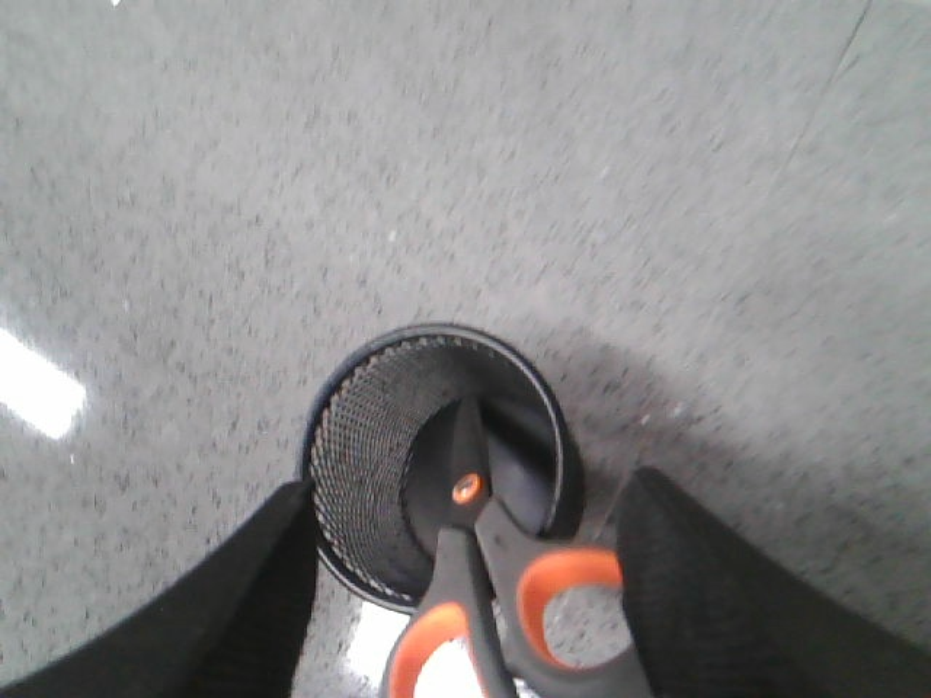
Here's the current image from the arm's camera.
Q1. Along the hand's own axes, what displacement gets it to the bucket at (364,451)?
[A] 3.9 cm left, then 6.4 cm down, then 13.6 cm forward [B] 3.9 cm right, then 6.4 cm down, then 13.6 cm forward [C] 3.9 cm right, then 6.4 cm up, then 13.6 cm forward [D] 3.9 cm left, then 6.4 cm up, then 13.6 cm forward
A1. A

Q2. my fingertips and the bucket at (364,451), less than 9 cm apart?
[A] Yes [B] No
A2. B

